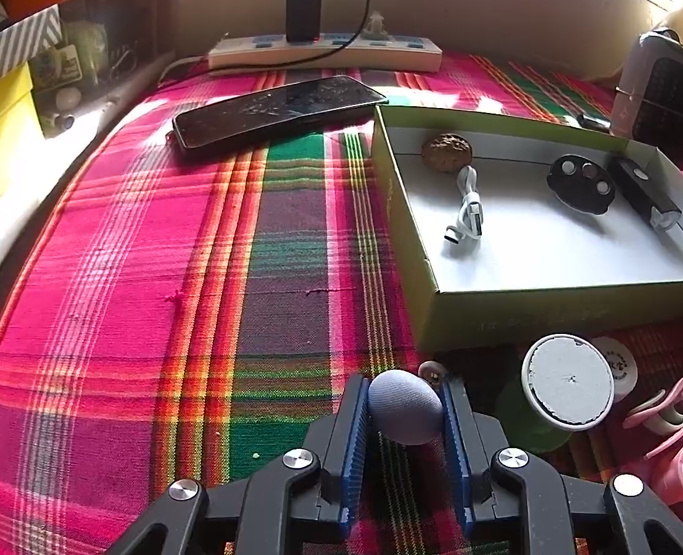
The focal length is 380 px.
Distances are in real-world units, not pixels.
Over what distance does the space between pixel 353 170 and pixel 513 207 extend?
98 millimetres

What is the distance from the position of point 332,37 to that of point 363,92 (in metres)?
0.16

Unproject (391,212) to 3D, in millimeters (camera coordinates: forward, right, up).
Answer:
(173, 23, 30)

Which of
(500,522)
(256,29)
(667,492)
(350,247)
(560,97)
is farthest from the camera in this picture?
(256,29)

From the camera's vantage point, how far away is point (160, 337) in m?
0.15

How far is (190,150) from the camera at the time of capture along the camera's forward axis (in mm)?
227

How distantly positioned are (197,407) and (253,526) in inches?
3.11

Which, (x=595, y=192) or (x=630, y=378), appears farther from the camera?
(x=595, y=192)

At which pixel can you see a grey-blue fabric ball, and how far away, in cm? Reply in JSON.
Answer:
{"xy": [406, 405], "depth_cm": 10.4}

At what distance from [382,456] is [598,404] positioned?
0.07m

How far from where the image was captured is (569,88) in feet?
1.36

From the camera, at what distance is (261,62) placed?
355mm

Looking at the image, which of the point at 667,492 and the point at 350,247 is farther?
the point at 350,247

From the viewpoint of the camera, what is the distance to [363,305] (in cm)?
15.9

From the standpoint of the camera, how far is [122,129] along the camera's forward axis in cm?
27.7

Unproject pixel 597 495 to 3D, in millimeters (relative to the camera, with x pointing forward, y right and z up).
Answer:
(58, 53, -47)

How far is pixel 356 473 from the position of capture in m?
0.08

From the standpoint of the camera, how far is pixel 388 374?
0.366 ft
